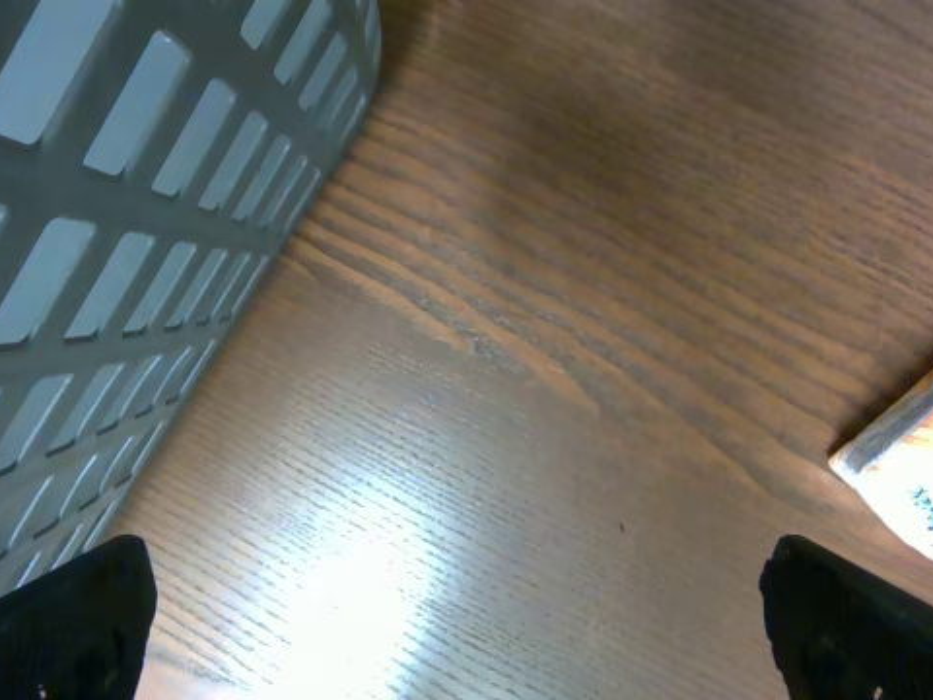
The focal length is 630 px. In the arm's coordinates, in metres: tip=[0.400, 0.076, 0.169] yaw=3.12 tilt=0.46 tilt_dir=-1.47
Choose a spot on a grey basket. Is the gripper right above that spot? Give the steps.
Grey basket: at (86, 144)
Where the gripper would land: (473, 428)
Gap right in the picture: about -0.059 m
Gap up in the picture: about 0.068 m
Picture right, in the arm's axes = (cos(yaw), sin(yaw)) = (cos(3.12), sin(3.12)) = (-1.000, 0.022)
Picture up, in the arm's axes = (-sin(yaw), cos(yaw)) = (-0.022, -1.000)
Move = gap right * picture right + gap up * picture up = -0.059 * (-1.000, 0.022) + 0.068 * (-0.022, -1.000) = (0.058, -0.069) m
Target = tip + move = (0.400, 0.076) + (0.058, -0.069) = (0.458, 0.007) m
Length of the move = sqrt(0.058^2 + (-0.069)^2) = 0.090 m
Lined up (within 0.02 m)? 0.090 >= 0.02, so no
